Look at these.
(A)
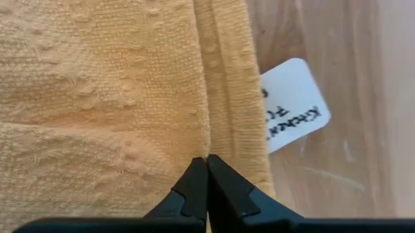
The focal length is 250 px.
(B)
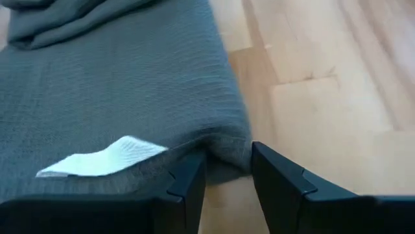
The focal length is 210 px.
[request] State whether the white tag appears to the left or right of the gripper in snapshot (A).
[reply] Right
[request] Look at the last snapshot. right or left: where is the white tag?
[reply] Left
